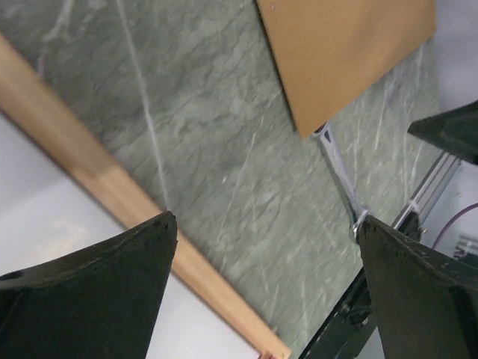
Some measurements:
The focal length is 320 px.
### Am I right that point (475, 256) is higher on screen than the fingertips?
No

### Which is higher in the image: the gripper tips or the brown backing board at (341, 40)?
The brown backing board at (341, 40)

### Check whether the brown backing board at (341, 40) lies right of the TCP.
Yes

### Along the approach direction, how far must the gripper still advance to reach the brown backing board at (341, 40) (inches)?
About 8.4 in

